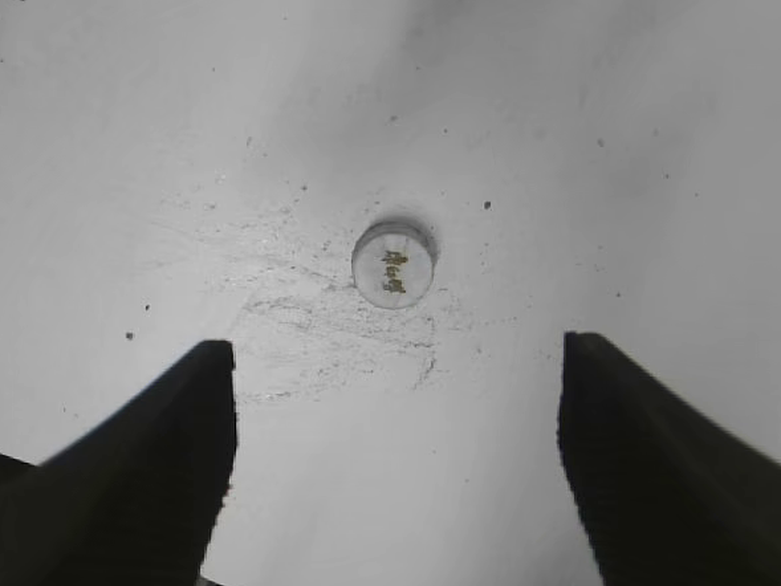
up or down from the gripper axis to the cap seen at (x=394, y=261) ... down
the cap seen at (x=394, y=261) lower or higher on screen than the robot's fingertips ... higher
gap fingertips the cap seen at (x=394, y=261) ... 10.2 centimeters
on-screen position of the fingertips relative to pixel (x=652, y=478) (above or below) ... above
